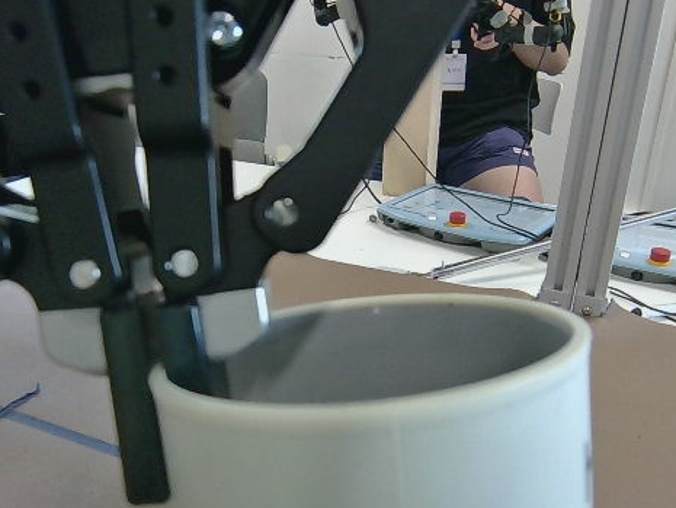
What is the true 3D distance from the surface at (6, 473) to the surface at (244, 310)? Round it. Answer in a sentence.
Measured in 3D, the distance from the surface at (6, 473) to the surface at (244, 310) is 0.42 m.

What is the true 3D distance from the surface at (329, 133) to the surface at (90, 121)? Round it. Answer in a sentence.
Measured in 3D, the distance from the surface at (329, 133) to the surface at (90, 121) is 0.05 m.

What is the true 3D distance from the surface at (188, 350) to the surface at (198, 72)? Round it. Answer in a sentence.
Measured in 3D, the distance from the surface at (188, 350) to the surface at (198, 72) is 0.05 m.

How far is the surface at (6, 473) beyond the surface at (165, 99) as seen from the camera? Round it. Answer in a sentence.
Along the optical axis, the surface at (6, 473) is offset behind the surface at (165, 99) by 0.35 m.

